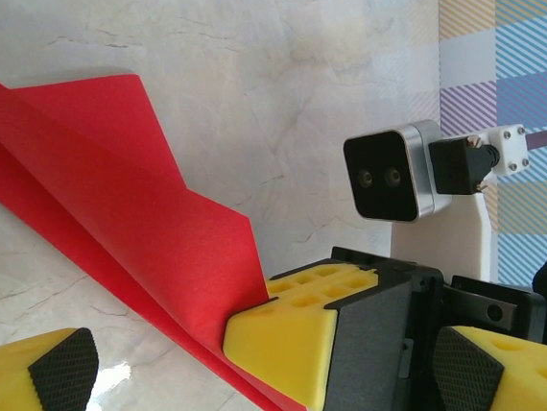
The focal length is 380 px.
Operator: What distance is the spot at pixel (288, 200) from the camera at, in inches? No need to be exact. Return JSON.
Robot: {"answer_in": 10}
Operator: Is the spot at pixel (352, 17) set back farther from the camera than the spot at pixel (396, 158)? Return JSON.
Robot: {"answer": true}
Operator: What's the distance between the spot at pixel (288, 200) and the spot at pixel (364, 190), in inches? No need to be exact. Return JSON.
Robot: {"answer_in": 3}
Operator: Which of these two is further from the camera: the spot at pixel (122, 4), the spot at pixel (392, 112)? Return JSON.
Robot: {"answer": "spot at pixel (392, 112)"}
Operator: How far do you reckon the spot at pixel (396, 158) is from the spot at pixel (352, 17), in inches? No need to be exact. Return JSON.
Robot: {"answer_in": 9}
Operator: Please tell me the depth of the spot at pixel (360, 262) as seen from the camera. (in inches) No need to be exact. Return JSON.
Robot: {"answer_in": 8}
